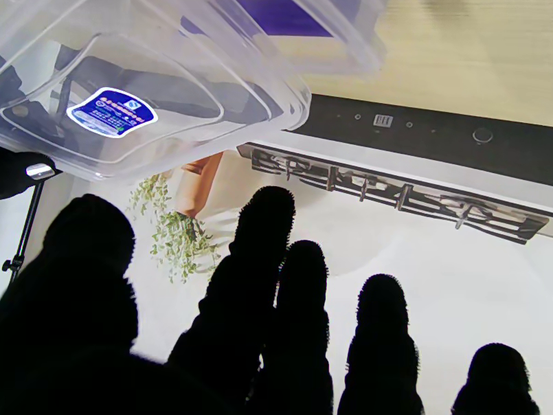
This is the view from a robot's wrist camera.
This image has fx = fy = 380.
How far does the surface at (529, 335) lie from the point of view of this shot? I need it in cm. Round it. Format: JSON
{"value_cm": 44}

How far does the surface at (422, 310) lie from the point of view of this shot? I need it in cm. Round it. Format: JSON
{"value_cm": 50}

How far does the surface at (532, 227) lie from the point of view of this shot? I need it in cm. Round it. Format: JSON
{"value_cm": 46}

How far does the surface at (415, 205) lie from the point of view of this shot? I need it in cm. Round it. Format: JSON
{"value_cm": 52}

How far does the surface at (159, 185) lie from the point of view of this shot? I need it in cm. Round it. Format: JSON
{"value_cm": 75}

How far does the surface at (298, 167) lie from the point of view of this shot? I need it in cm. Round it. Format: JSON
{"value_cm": 61}

